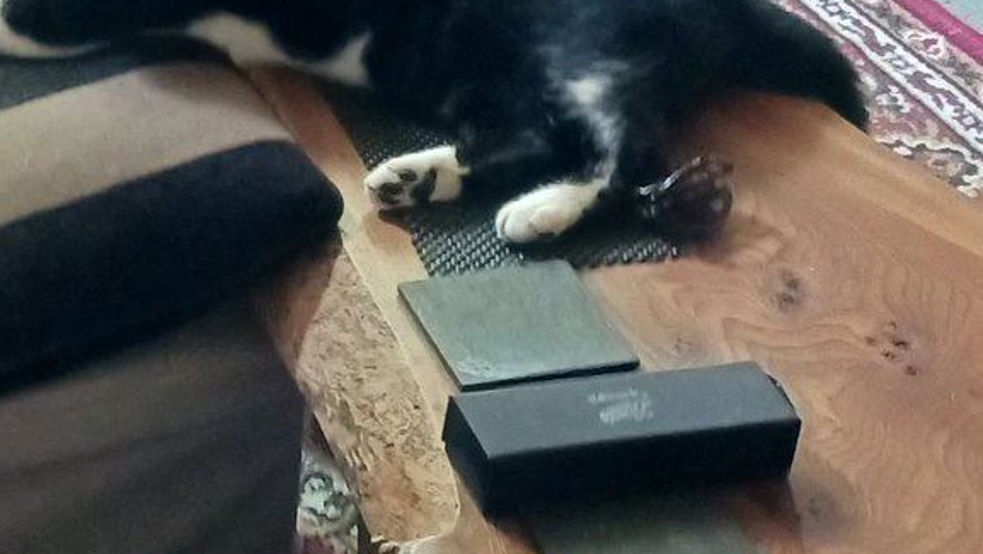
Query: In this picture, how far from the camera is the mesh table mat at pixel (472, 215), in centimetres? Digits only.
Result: 165.2
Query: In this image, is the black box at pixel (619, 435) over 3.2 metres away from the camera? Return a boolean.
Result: False
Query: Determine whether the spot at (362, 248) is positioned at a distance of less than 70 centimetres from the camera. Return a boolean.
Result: False
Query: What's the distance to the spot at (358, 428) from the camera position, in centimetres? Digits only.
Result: 150.8
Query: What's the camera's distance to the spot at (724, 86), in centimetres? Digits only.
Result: 175.8
